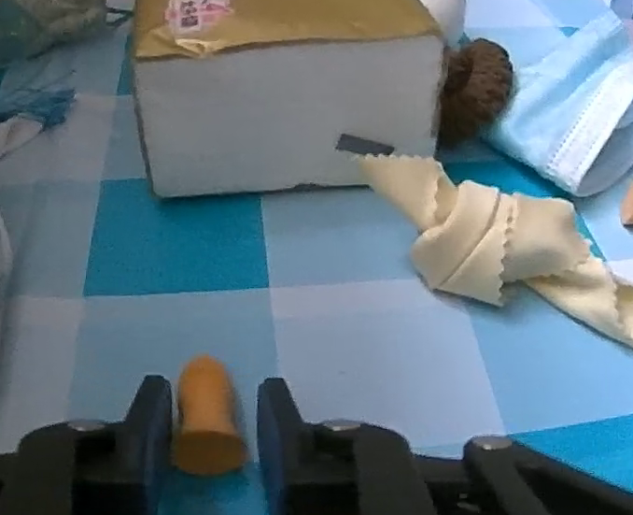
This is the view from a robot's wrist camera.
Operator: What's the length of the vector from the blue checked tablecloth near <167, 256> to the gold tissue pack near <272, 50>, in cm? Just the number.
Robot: 7.1
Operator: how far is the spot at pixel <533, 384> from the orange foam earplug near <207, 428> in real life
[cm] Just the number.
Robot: 9.0
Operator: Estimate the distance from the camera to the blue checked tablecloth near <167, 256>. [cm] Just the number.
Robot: 21.3
